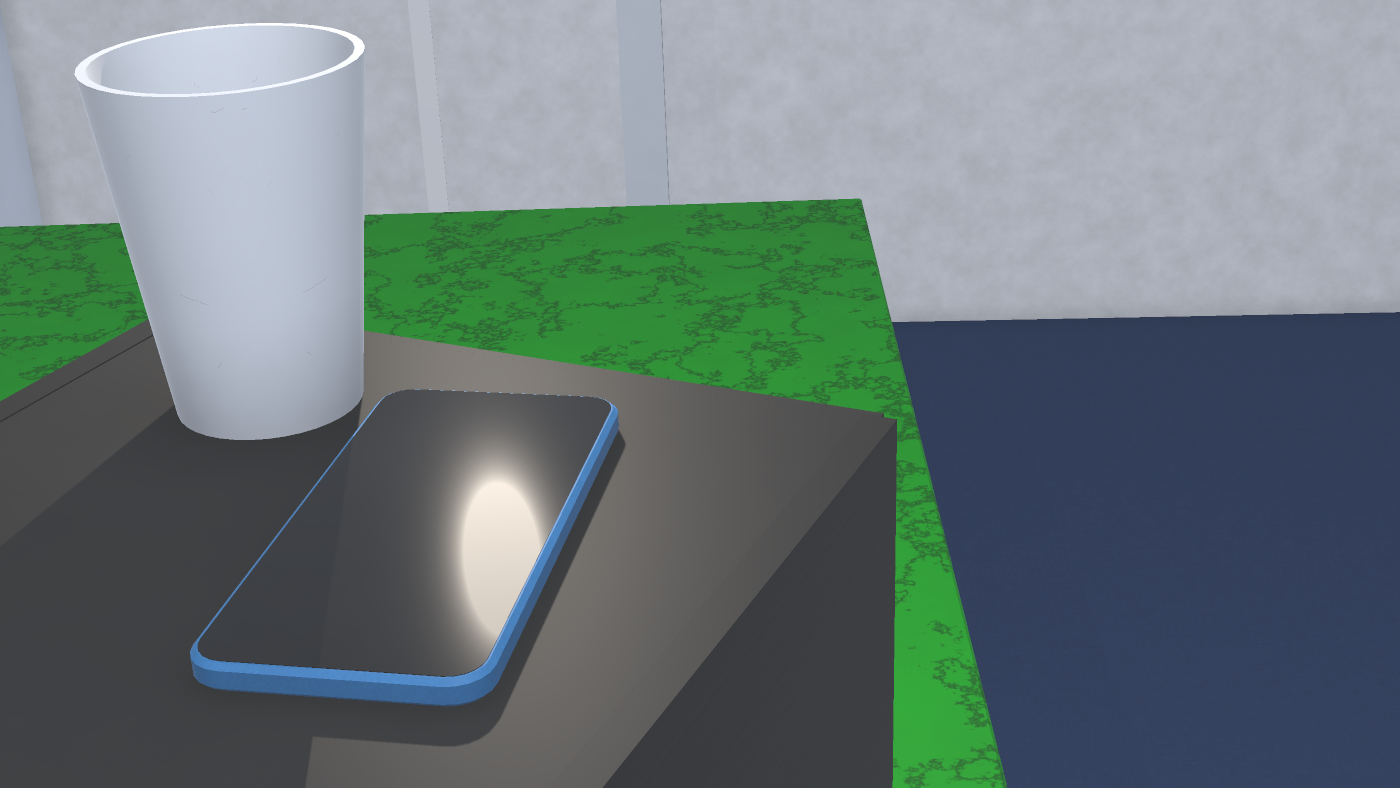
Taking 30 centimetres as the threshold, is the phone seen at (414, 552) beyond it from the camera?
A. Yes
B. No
A
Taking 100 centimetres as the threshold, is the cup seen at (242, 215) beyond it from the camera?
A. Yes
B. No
B
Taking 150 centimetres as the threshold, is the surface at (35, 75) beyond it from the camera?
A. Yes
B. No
A
